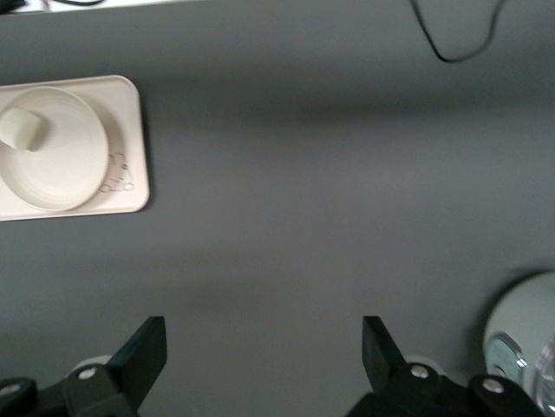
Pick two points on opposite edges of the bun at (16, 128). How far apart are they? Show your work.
Actual size: about 6.4 cm
Endpoints: (8, 145), (27, 110)
Size in pixels = sqrt((27 - 8)^2 + (145 - 110)^2) = 40 px
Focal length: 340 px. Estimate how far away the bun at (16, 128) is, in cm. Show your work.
Distance = focal length * actual size / size in pixels = 340 * 6.4 / 40 = 54.4 cm
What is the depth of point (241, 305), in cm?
57.6
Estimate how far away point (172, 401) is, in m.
0.605
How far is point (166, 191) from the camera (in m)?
0.562
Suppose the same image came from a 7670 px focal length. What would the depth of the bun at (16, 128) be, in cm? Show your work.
Distance = focal length * actual size / size in pixels = 7670 * 6.4 / 40 = 1227.2 cm
